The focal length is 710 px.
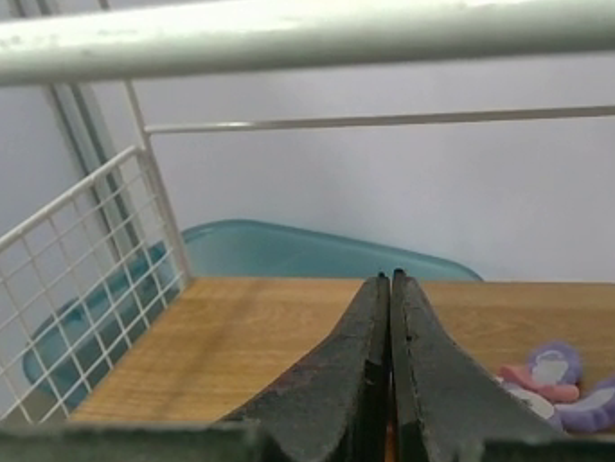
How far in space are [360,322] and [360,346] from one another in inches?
0.44

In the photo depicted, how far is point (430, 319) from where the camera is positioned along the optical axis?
0.117m

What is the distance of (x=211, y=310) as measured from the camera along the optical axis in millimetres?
305

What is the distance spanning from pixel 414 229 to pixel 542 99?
0.186 metres

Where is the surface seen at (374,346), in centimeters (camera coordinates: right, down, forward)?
(1.0, 1.7, 10.4)

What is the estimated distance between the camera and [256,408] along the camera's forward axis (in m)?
0.084

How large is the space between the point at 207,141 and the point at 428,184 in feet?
0.780

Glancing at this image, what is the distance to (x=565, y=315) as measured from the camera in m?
0.243

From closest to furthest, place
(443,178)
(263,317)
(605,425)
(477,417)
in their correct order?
(477,417), (605,425), (263,317), (443,178)

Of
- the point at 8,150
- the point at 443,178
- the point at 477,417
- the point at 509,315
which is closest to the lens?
the point at 477,417

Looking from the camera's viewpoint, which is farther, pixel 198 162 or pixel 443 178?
pixel 198 162

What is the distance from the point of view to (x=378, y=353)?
102 millimetres

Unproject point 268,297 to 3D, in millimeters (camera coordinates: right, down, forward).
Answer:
(-15, 28, 302)

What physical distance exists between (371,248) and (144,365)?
1.404ft

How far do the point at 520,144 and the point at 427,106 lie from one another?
0.277 feet

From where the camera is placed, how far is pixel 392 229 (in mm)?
677

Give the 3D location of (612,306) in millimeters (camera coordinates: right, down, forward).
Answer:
(109, 27, 241)

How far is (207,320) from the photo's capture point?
0.299m

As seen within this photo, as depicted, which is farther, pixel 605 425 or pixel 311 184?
pixel 311 184

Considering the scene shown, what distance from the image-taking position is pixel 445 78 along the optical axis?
56.0 cm

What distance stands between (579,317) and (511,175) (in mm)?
354

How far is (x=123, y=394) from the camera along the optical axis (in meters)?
0.269

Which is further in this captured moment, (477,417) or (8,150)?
(8,150)
